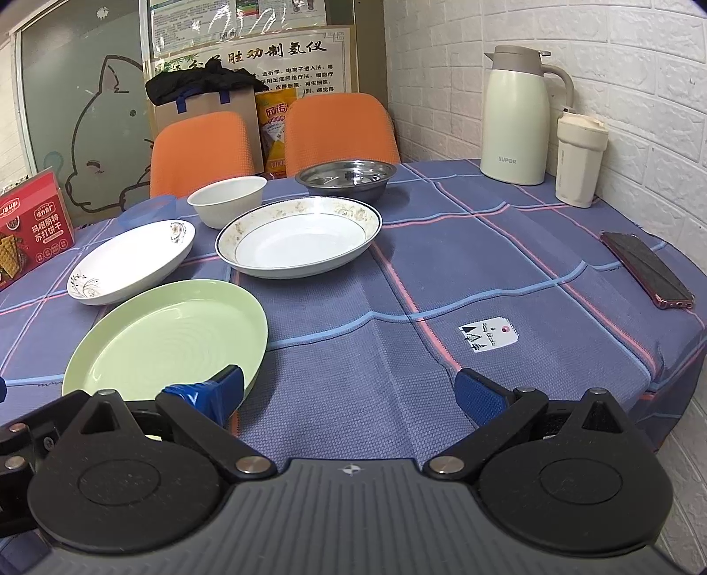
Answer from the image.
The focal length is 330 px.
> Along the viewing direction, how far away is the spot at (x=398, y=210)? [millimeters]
437 millimeters
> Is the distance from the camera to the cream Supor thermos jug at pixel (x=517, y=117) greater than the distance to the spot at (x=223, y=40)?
no
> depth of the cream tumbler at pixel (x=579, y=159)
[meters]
0.397 meters
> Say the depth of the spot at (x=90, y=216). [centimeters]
132.7 centimeters
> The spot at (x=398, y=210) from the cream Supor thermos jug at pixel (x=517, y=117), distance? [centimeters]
29.7 centimeters
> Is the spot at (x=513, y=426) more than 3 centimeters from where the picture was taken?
yes
